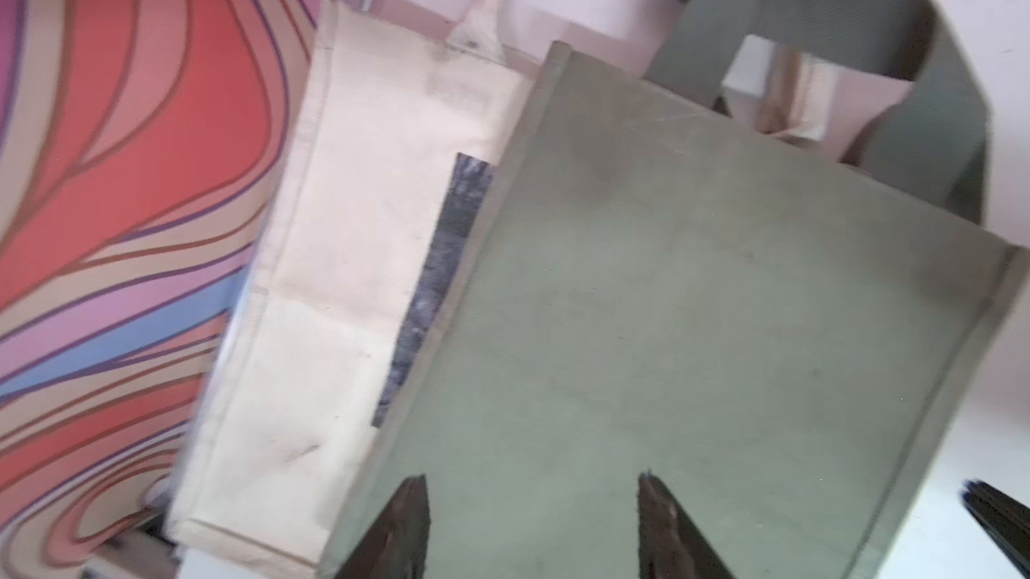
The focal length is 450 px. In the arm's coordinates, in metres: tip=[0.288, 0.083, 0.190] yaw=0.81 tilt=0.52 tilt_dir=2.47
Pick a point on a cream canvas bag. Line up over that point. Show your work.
Cream canvas bag: at (356, 274)
Spot straight below the gripper: (543, 364)
Gap right in the picture ≈ -0.116 m
Gap up in the picture ≈ 0.047 m
Picture right, in the arm's axes = (cos(yaw), sin(yaw)) = (cos(0.81), sin(0.81)) = (0.689, 0.724)
Picture up, in the arm's axes = (-sin(yaw), cos(yaw)) = (-0.724, 0.689)
Move = gap right * picture right + gap up * picture up = -0.116 * (0.689, 0.724) + 0.047 * (-0.724, 0.689) = (-0.114, -0.052) m
New position = tip + move = (0.288, 0.083) + (-0.114, -0.052) = (0.174, 0.031) m
Distance to move = sqrt((-0.114)^2 + (-0.052)^2) = 0.125 m
Lined up already (within 0.02 m)? 0.125 >= 0.02, so no
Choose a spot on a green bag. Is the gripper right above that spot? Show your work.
Green bag: at (682, 308)
Spot straight below the gripper: (543, 364)
Gap right in the picture ≈ 0.074 m
Gap up in the picture ≈ 0.029 m
Picture right, in the arm's axes = (cos(yaw), sin(yaw)) = (cos(0.81), sin(0.81)) = (0.689, 0.724)
Picture up, in the arm's axes = (-sin(yaw), cos(yaw)) = (-0.724, 0.689)
Move = gap right * picture right + gap up * picture up = 0.074 * (0.689, 0.724) + 0.029 * (-0.724, 0.689) = (0.030, 0.074) m
New position = tip + move = (0.288, 0.083) + (0.030, 0.074) = (0.318, 0.157) m
Distance to move = sqrt(0.030^2 + 0.074^2) = 0.080 m
Lined up (within 0.02 m)? 0.080 >= 0.02, so no
